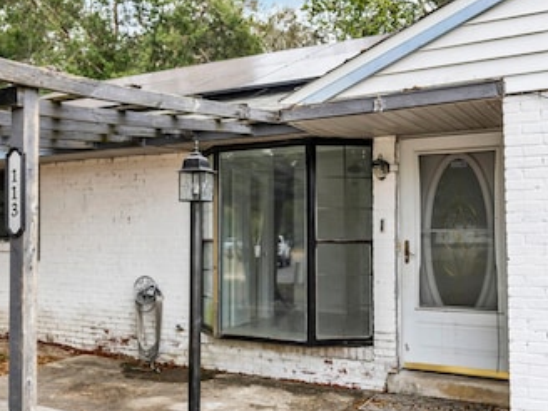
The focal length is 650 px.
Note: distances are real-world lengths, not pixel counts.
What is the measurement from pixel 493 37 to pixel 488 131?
1234 millimetres

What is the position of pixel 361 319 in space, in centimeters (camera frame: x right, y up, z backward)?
(80, -107, -616)

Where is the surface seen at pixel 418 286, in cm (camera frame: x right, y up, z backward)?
(130, -74, -612)

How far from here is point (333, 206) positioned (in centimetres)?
621

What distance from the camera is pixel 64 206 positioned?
815cm

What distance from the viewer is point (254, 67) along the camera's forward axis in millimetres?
7944

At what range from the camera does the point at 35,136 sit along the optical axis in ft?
10.7

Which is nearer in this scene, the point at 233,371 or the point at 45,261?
the point at 233,371

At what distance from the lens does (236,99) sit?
21.9 ft

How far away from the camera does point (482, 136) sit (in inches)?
231

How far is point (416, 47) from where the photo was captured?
4.96m

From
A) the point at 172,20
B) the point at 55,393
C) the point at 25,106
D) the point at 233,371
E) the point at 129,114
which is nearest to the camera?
the point at 25,106

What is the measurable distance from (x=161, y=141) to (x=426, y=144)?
8.00 ft

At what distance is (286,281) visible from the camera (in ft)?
20.8

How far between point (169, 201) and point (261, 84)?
5.83 feet

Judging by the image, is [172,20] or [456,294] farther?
[172,20]

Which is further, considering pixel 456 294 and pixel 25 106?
pixel 456 294

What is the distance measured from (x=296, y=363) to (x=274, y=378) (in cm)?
30

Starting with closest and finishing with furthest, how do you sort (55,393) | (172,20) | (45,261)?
1. (55,393)
2. (45,261)
3. (172,20)

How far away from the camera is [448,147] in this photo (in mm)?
5998

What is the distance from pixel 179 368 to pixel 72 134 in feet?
9.86

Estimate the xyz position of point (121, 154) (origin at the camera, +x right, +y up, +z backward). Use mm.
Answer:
(-1795, 598, -7495)

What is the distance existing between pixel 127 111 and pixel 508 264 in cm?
287
